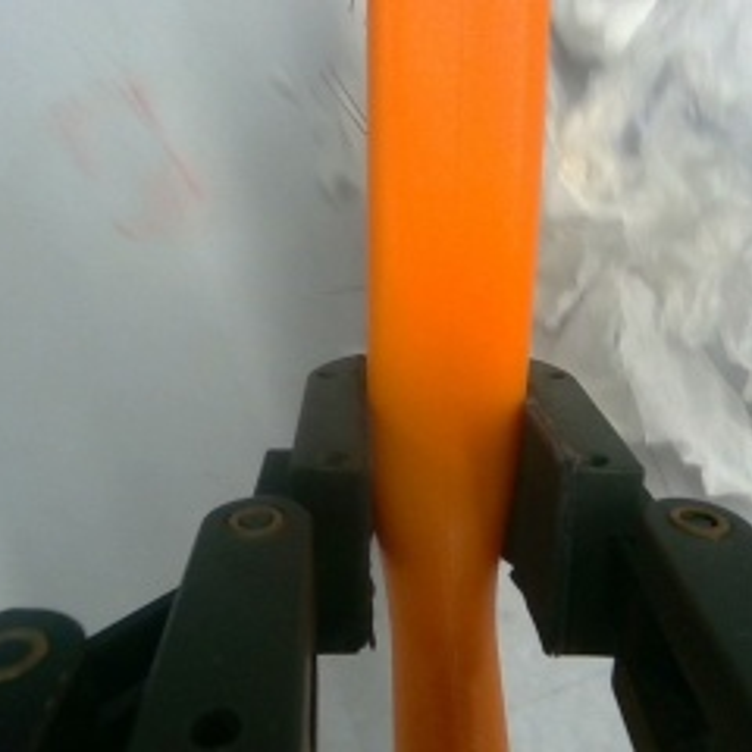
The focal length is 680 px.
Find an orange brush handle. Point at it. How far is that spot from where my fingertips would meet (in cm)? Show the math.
Where the fingertips would meet: pixel (428, 415), depth ≈ 11.2 cm
Orange brush handle: pixel (455, 54), depth ≈ 7.7 cm
Forward = object depth - fingertip depth = 7.7 - 11.2 = -3.5 cm
Right of the fingertips ≈ 0.0 cm
Down from the fingertips ≈ -4.3 cm
Total distance = √(forward² + right² + down²) = √((-3.5)² + 0.0² + (-4.3)²) = 5.5 cm
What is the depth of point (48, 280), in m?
0.192
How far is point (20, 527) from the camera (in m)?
0.178
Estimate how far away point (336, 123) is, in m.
0.199
